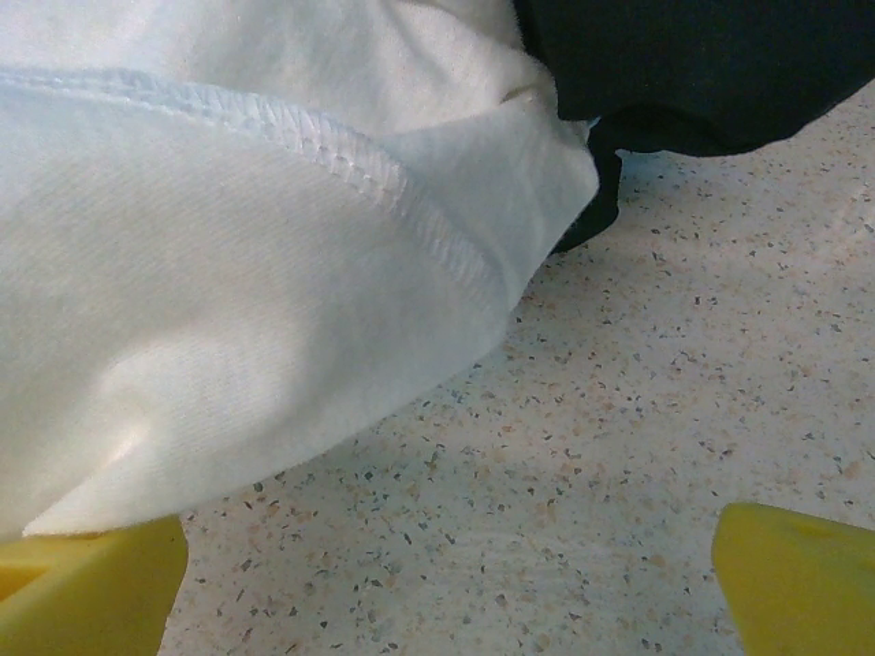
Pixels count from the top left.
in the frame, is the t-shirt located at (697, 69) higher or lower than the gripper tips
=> higher
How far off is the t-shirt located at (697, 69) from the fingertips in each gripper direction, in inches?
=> right: 1.6, then up: 2.9, then forward: 1.1
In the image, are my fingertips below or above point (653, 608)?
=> above
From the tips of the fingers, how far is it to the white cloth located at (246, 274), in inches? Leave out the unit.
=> 2.2
